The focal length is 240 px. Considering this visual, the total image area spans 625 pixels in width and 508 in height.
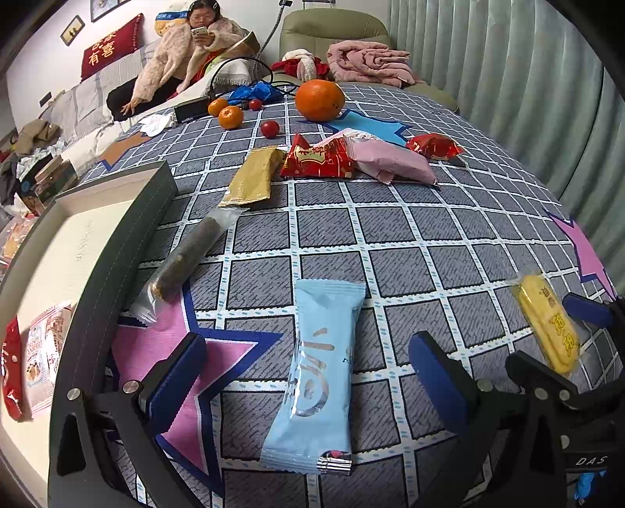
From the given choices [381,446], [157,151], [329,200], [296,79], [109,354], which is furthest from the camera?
[296,79]

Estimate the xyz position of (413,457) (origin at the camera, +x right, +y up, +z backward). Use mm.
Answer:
(47, -85, -74)

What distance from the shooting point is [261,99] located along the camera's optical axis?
0.359m

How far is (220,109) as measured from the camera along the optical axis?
1.071ft

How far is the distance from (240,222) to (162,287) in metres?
0.071

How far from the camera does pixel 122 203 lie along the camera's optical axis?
190 millimetres

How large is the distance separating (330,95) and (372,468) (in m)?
0.347

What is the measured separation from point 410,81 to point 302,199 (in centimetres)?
127.3

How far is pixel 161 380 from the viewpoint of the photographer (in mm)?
66

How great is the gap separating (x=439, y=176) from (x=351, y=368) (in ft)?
0.700

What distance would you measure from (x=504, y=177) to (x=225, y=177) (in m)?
0.344

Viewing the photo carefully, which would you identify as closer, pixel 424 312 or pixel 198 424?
pixel 198 424

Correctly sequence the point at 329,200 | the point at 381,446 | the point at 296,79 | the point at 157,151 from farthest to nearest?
the point at 296,79 → the point at 157,151 → the point at 329,200 → the point at 381,446

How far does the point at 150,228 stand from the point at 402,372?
192 mm

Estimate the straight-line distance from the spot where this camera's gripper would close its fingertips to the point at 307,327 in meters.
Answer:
0.026

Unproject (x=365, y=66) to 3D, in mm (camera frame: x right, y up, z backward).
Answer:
(295, 1012, -879)

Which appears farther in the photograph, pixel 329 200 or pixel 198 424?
pixel 329 200

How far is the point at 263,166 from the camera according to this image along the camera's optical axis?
7.18 inches

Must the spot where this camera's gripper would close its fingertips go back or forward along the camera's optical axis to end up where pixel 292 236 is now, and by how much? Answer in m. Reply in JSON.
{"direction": "forward", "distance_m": 0.023}

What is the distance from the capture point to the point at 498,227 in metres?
0.164

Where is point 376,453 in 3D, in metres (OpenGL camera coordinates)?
(0.030, -0.081, -0.078)

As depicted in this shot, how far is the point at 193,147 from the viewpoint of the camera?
0.850ft

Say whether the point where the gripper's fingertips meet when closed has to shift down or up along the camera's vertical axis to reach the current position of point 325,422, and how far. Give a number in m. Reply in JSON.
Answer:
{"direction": "down", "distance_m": 0.027}

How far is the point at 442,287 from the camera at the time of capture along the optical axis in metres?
0.130

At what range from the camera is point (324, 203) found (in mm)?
173

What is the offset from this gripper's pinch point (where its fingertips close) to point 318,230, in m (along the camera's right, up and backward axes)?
(0.007, 0.058, -0.027)

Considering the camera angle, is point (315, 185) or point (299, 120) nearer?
point (315, 185)
